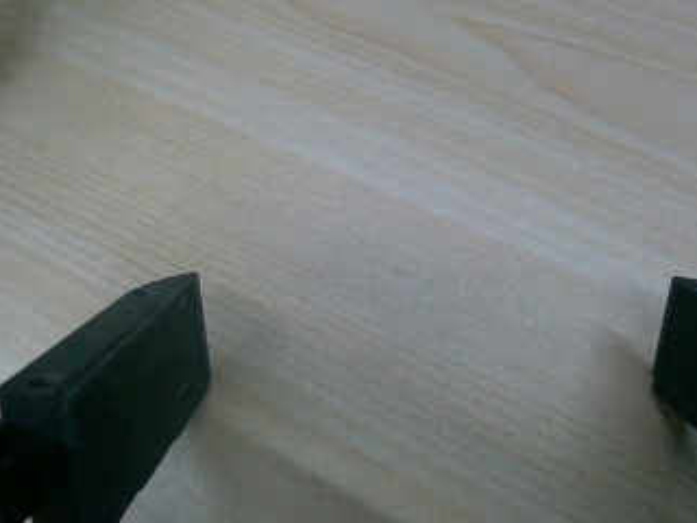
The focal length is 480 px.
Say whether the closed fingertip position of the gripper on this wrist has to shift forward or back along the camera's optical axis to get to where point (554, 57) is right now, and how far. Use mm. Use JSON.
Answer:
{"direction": "forward", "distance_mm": 22}

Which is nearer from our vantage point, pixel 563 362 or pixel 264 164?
pixel 563 362

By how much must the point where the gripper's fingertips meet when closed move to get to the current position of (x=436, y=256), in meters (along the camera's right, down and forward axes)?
(0.002, -0.008, -0.005)

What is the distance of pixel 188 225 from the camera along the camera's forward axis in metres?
0.115

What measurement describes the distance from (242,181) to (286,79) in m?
0.036

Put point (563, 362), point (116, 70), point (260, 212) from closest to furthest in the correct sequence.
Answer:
1. point (563, 362)
2. point (260, 212)
3. point (116, 70)

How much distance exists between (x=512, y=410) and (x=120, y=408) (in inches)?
2.66

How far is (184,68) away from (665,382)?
0.472 ft

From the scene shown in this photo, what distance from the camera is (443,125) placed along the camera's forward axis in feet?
0.406

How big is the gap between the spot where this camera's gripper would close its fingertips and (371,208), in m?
0.023

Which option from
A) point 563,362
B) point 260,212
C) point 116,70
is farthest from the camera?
point 116,70

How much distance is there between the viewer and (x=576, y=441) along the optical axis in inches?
3.40

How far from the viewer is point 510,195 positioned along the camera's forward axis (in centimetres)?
11.2

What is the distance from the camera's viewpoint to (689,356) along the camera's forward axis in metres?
0.070

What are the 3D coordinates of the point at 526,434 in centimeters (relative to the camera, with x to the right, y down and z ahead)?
(3.4, 3.3, 8.8)

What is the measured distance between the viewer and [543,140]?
0.119 m

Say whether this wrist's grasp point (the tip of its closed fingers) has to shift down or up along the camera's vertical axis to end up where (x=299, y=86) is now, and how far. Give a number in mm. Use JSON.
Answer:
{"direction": "up", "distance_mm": 55}

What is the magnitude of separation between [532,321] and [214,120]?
95 mm

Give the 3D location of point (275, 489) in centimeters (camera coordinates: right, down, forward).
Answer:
(-1.3, 4.2, 8.7)

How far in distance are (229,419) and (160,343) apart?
0.030 metres

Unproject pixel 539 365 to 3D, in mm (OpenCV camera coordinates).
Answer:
(39, 21, 94)

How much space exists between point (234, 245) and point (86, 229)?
0.117 feet

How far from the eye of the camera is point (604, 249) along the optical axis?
0.341 feet

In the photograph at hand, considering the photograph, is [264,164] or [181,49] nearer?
[264,164]

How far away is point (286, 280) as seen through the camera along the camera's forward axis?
0.349 feet

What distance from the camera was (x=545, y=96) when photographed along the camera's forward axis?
4.97 inches

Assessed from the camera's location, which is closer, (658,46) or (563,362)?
(563,362)
